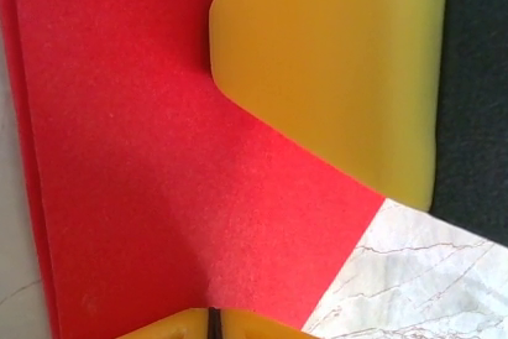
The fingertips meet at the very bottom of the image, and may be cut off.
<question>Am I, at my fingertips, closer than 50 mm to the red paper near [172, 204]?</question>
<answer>Yes</answer>
